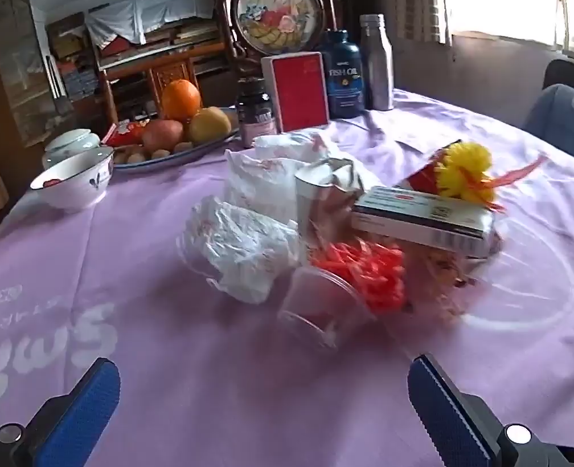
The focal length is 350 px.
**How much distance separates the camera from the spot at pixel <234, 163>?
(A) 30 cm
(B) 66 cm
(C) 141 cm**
A

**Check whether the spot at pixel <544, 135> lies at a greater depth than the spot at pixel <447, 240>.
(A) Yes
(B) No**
A

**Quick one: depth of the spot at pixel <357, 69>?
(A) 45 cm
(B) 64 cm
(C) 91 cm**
B

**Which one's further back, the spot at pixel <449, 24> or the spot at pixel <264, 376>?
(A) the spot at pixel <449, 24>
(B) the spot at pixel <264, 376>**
A

